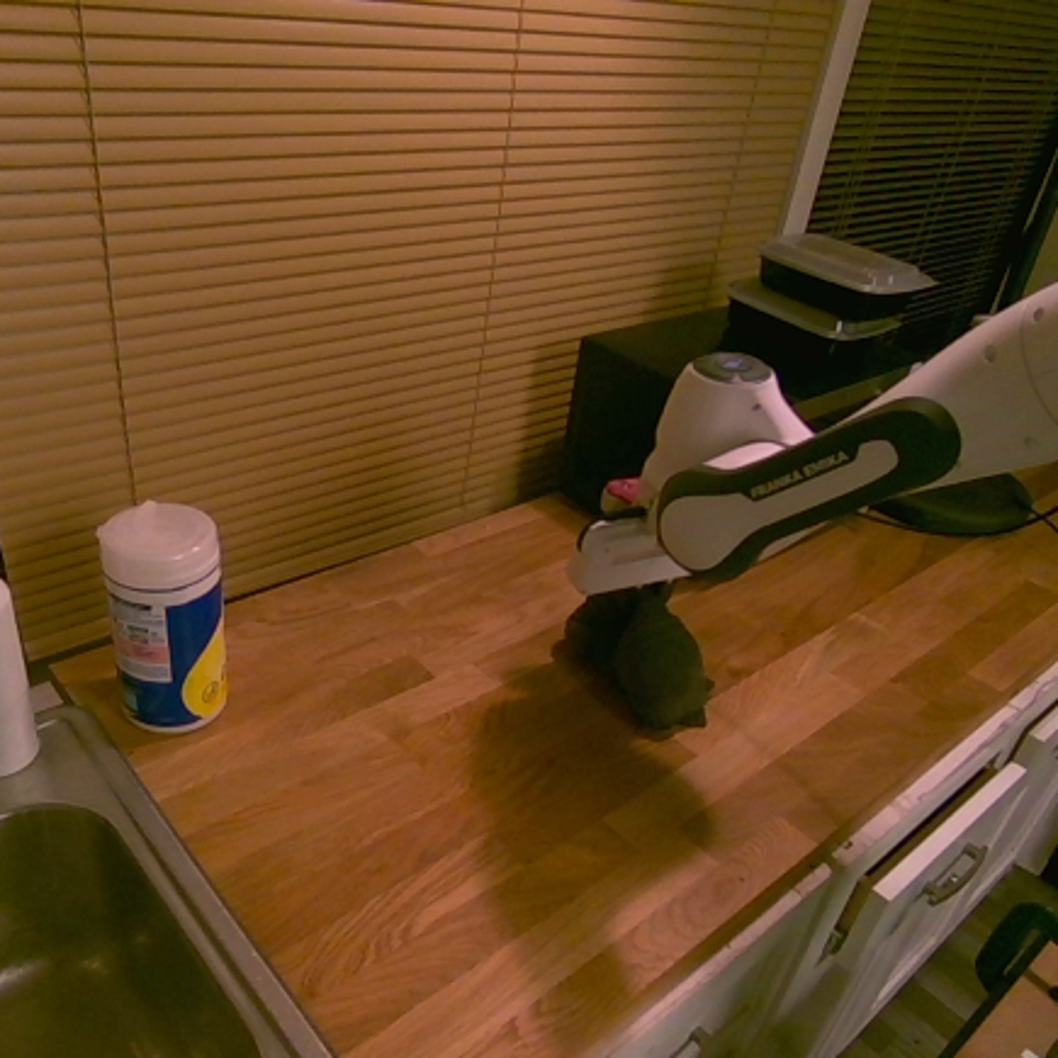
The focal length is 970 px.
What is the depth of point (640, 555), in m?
0.961
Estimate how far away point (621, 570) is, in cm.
96.2
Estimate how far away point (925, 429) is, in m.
0.634
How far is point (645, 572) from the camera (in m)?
0.979
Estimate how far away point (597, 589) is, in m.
0.970
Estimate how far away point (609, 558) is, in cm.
94.1
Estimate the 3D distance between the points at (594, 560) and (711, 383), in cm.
20.4
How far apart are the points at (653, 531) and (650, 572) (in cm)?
6.4
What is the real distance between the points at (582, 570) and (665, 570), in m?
0.097
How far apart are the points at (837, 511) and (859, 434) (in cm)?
5.9
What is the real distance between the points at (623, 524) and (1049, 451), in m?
0.377
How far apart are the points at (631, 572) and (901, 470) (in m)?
0.346
